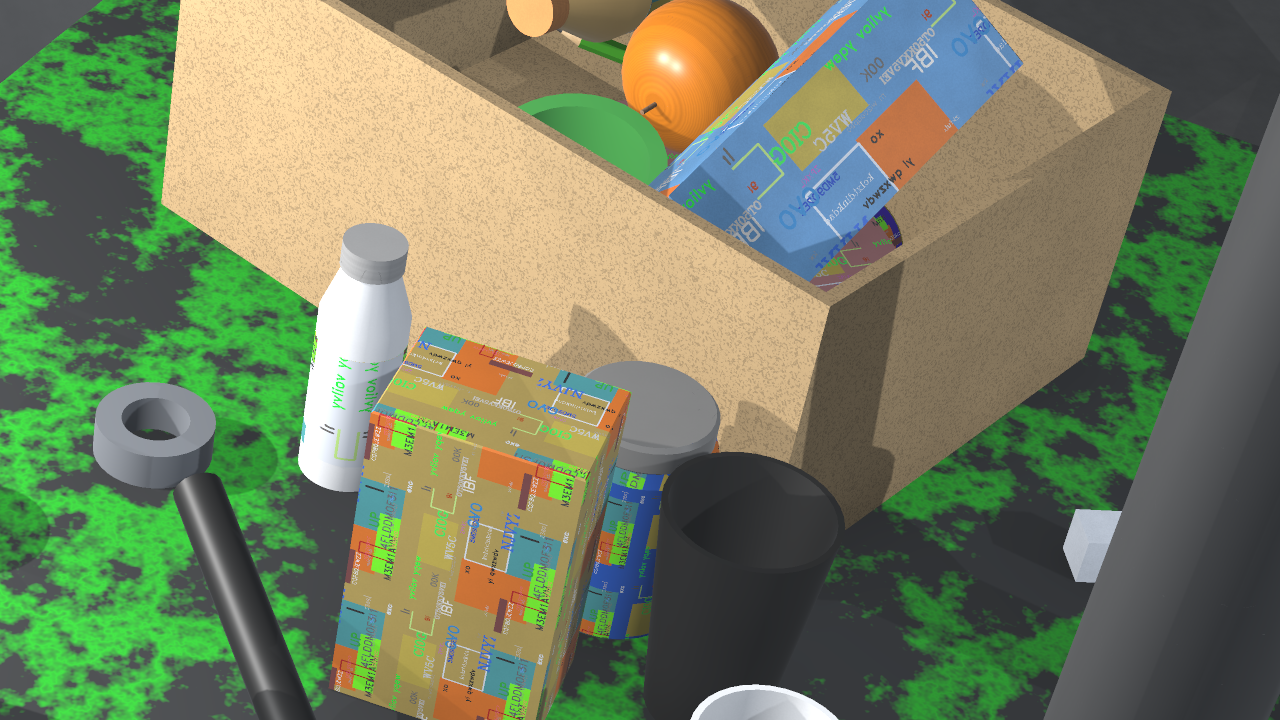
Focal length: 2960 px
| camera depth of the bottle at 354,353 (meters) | 1.35 |
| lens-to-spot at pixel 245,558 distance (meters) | 1.25 |
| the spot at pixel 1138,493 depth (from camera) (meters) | 0.90 |
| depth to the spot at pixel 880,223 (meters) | 1.57 |
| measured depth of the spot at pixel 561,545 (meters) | 1.21 |
